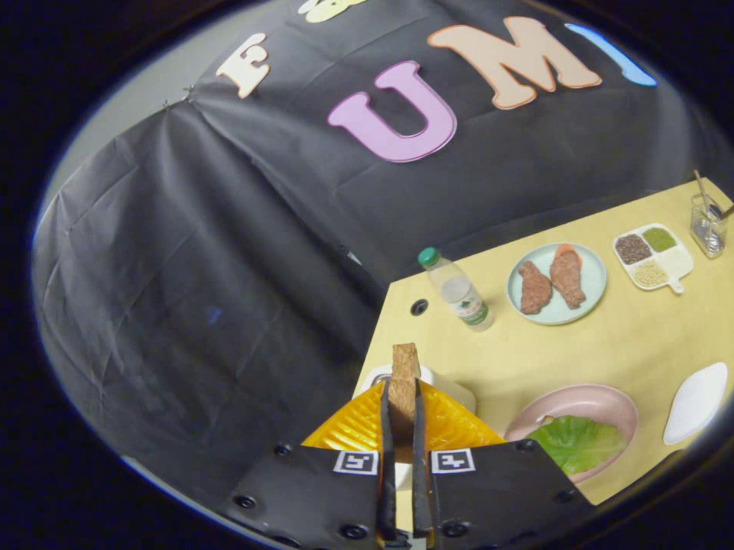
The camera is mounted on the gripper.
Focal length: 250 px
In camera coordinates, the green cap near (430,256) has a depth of 372mm.
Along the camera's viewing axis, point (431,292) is 659mm out.
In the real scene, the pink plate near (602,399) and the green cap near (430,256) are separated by 367mm, point to point.
